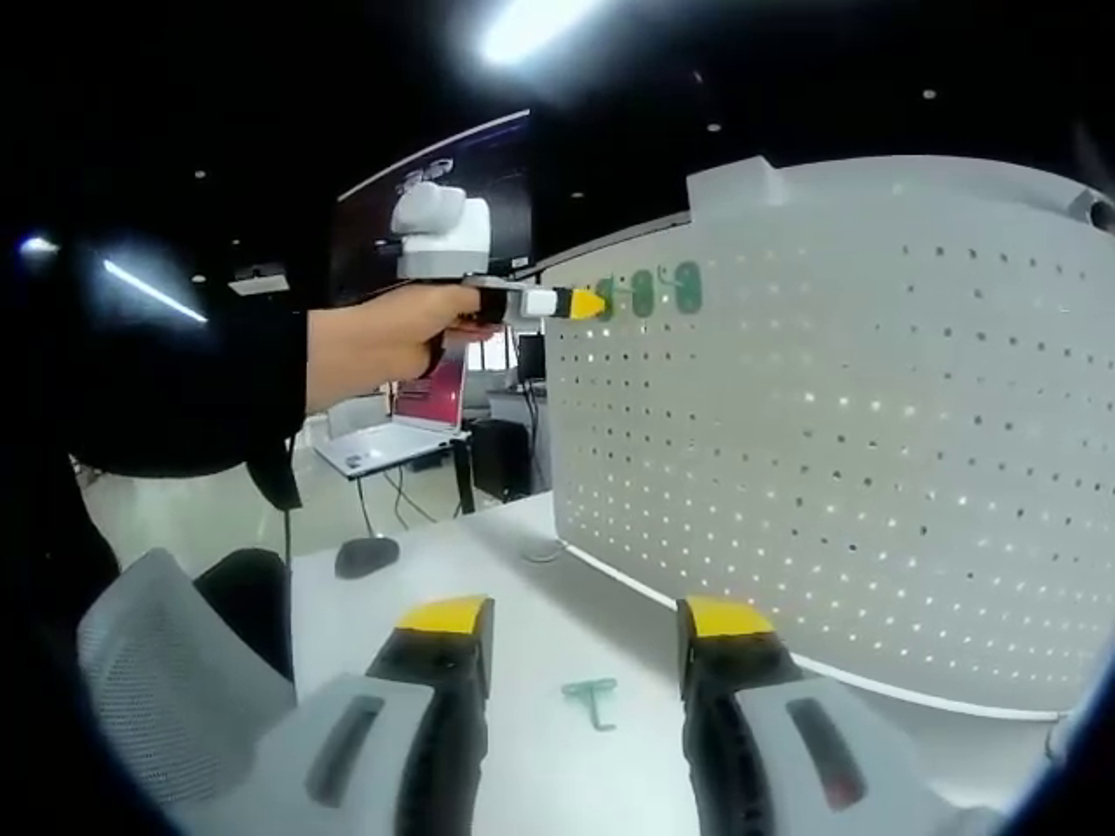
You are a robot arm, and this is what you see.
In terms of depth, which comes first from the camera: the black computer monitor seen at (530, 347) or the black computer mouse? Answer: black computer mouse
